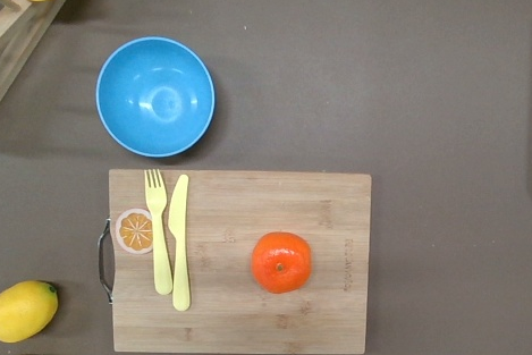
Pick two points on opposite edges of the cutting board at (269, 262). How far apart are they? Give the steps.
Real span: about 32.4 cm
Opposite edges: (114, 260), (367, 264)
Apparent span = sqrt((367 - 114)^2 + (264 - 260)^2) = 253 px
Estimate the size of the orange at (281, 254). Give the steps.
Real span: about 7.2 cm
Opposite edges: (281, 231), (281, 292)
Apparent span = 292 - 231 = 61 px
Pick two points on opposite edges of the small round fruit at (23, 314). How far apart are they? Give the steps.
Real span: about 6.2 cm
Opposite edges: (9, 288), (34, 333)
Apparent span = sqrt((34 - 9)^2 + (333 - 288)^2) = 51 px
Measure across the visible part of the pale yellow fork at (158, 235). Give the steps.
Real span: about 15.7 cm
Opposite edges: (154, 170), (162, 294)
Apparent span = sqrt((162 - 154)^2 + (294 - 170)^2) = 124 px
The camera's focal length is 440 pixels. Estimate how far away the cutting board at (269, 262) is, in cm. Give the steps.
Distance from the camera = focal length * real span / apparent span = 440 * 32.4 / 253 = 56.3 cm
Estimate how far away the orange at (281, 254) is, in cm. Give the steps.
Distance from the camera = focal length * real span / apparent span = 440 * 7.2 / 61 = 51.9 cm
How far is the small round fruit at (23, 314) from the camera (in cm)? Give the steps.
Distance from the camera = focal length * real span / apparent span = 440 * 6.2 / 51 = 53.5 cm
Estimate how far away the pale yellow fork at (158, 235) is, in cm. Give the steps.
Distance from the camera = focal length * real span / apparent span = 440 * 15.7 / 124 = 55.7 cm
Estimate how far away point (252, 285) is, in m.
0.569
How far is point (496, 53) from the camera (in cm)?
55.9
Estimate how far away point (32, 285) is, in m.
0.542
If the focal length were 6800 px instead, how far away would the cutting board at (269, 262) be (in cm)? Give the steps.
Distance from the camera = focal length * real span / apparent span = 6800 * 32.4 / 253 = 870.8 cm
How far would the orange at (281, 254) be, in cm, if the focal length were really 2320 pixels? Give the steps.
Distance from the camera = focal length * real span / apparent span = 2320 * 7.2 / 61 = 273.8 cm
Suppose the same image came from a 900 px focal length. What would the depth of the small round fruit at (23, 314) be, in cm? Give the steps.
Distance from the camera = focal length * real span / apparent span = 900 * 6.2 / 51 = 109.4 cm
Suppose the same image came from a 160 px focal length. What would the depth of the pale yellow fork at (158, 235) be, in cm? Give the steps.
Distance from the camera = focal length * real span / apparent span = 160 * 15.7 / 124 = 20.3 cm
